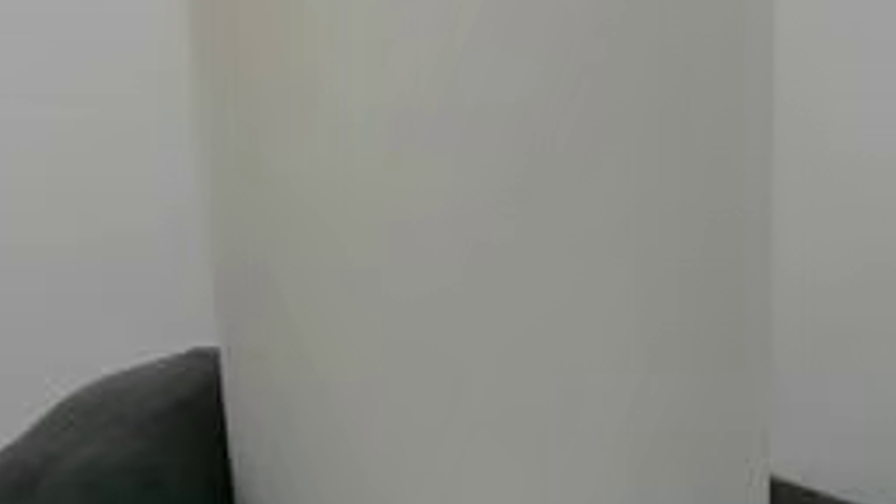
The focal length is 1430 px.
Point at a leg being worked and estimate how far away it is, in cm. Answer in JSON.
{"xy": [484, 323], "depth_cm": 7.4}
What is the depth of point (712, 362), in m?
0.081
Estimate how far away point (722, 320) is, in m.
0.081
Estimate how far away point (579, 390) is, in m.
0.077
